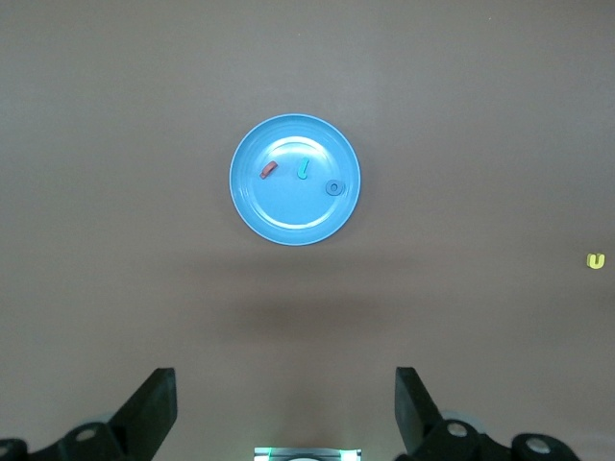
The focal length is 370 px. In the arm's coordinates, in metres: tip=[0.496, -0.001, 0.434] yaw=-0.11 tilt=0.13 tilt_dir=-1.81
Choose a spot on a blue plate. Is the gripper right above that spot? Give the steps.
Blue plate: at (295, 172)
Going straight down, the gripper lands at: (308, 216)
Offset right in the image: about -0.019 m
Offset up in the image: about 0.068 m
Image right, in the arm's axes = (cos(yaw), sin(yaw)) = (cos(-0.11), sin(-0.11)) = (0.994, -0.110)
Image up, in the arm's axes = (-sin(yaw), cos(yaw)) = (0.110, 0.994)
Move = offset right * image right + offset up * image up = -0.019 * (0.994, -0.110) + 0.068 * (0.110, 0.994) = (-0.011, 0.070) m
New position = tip + move = (0.496, -0.001) + (-0.011, 0.070) = (0.485, 0.069) m
Distance to move = sqrt((-0.011)^2 + 0.070^2) = 0.071 m
Lined up (within 0.02 m)? 0.071 >= 0.02, so no
